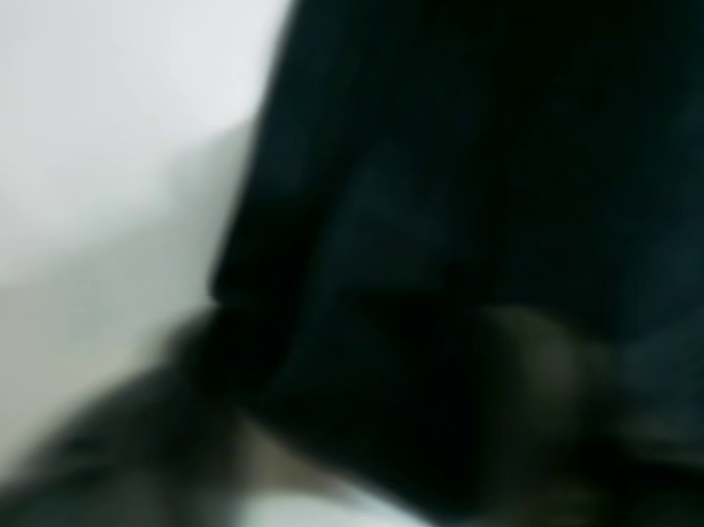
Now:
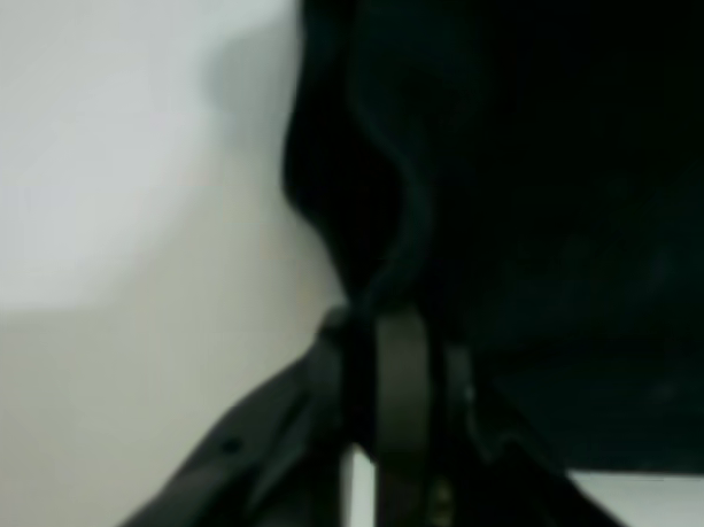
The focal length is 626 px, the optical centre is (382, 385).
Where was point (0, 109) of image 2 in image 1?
out of view
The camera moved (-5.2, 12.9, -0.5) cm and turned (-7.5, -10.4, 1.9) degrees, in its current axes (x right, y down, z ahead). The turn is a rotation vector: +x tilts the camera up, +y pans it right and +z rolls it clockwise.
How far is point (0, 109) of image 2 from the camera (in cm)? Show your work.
Same point in image 1: out of view, so can't triangulate
Estimated depth ≈ 11.9 cm
